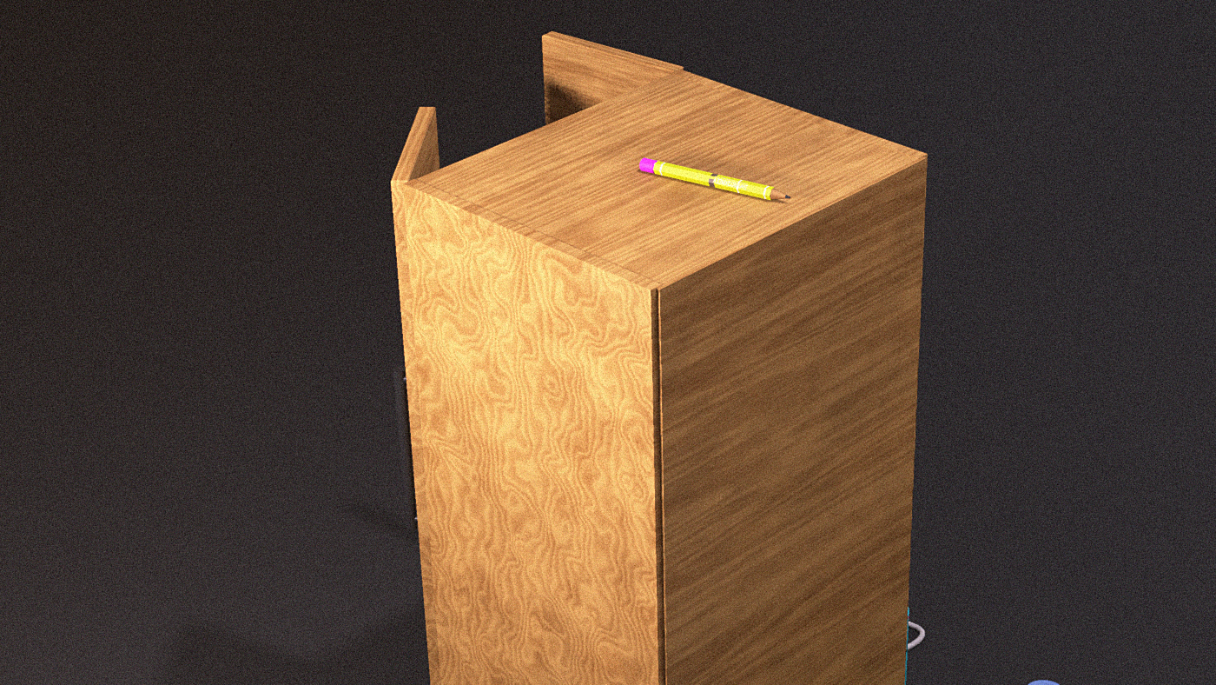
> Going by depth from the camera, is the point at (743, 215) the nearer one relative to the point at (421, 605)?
Yes
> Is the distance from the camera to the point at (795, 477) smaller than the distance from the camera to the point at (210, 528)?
Yes
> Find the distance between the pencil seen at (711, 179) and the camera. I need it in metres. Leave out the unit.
1.8
